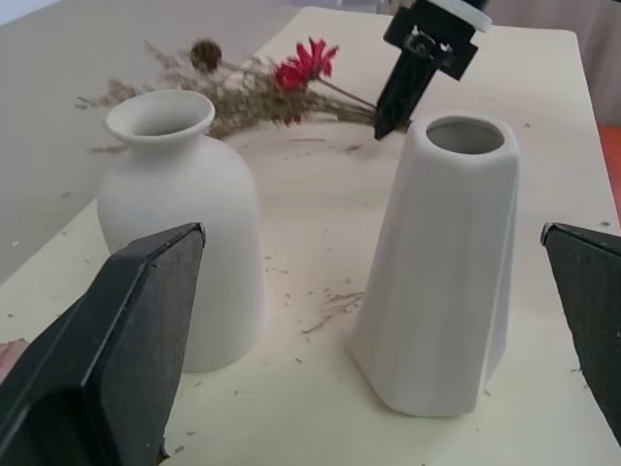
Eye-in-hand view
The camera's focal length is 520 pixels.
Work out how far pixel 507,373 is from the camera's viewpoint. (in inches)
I'd say 10.9 in.

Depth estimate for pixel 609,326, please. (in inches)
Maybe 3.1 in.

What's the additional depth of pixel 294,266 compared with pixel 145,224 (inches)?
4.9 in behind.

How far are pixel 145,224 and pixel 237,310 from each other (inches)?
Roughly 2.8 in in a straight line.

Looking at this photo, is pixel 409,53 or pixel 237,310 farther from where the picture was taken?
Looks like pixel 409,53.

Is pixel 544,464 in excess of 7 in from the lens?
yes

